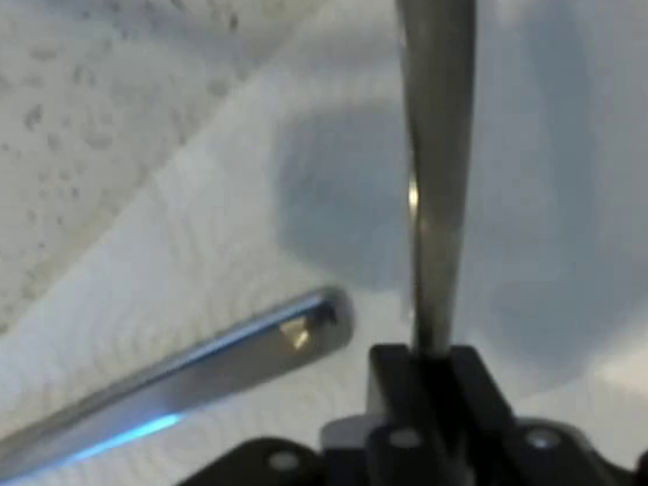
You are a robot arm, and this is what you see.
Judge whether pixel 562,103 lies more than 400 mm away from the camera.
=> no
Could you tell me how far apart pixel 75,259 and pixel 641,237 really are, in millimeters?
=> 136 mm
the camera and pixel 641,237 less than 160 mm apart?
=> no
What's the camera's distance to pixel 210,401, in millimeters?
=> 195 mm
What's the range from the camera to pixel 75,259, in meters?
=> 0.180 m
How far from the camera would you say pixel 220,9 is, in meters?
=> 0.174 m
